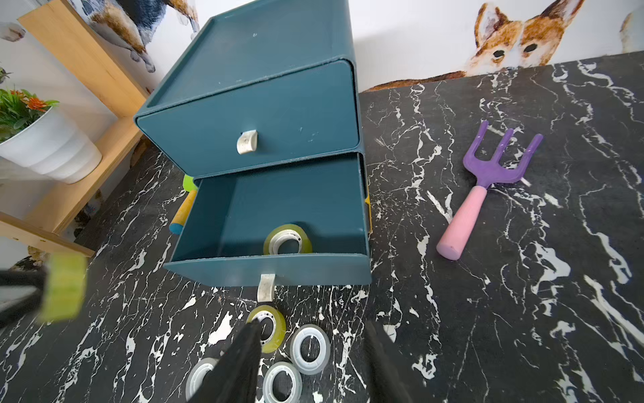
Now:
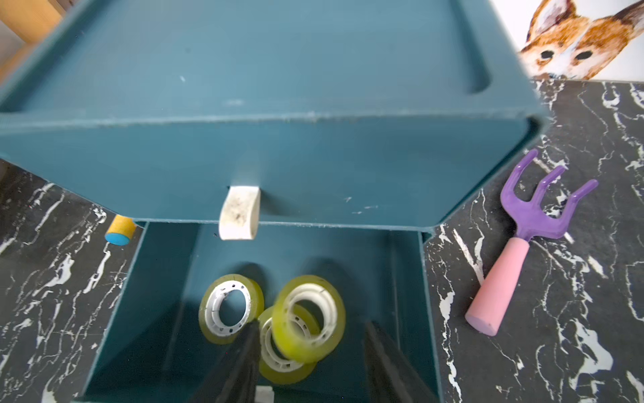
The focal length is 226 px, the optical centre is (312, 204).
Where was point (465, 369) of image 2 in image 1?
[440, 289]
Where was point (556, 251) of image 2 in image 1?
[516, 194]
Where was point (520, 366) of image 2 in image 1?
[487, 281]
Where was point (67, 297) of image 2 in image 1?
[142, 276]
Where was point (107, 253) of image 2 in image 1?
[168, 244]
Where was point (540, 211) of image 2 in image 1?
[498, 166]
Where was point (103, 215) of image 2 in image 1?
[165, 220]
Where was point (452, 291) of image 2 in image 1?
[427, 235]
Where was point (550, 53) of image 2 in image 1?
[501, 52]
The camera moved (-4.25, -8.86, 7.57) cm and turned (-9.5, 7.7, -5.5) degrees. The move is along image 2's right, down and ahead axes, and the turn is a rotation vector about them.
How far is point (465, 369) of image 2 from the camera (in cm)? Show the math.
Same point in image 1: (440, 289)
Lens distortion: small, but non-square pixels can throw off triangulation
Depth by eye ~ 21.5 cm
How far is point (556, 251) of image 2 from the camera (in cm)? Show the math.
Same point in image 1: (516, 194)
Lens distortion: small
Corrected for the turn = (516, 194) rotated by (9.5, -7.7, 5.5) degrees = (471, 176)
Shift in x = 471 - 556 = -85 px
Pixels from centre = 471 - 312 = 159 px
Depth = (focal length * move right - pixels from centre * move ahead) / shift = (226 * (-4.25) - 159 * 7.57) / (-85) = (-960.5 - 1203.63) / (-85) = -2164.13 / (-85) = 25.5 cm
